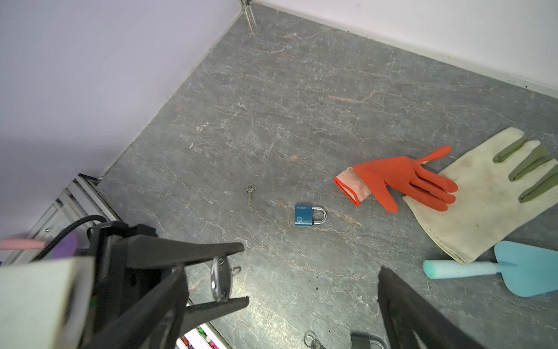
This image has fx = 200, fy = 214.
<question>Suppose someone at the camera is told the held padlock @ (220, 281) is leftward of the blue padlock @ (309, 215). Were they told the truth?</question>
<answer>yes</answer>
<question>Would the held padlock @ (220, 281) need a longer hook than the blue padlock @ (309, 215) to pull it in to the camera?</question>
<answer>no</answer>
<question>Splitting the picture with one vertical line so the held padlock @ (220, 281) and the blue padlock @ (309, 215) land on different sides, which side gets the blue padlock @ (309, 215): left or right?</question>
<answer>right</answer>
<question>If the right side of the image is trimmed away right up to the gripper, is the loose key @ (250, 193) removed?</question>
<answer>no</answer>
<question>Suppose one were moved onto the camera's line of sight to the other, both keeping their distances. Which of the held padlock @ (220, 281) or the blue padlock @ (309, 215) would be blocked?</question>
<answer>the blue padlock</answer>
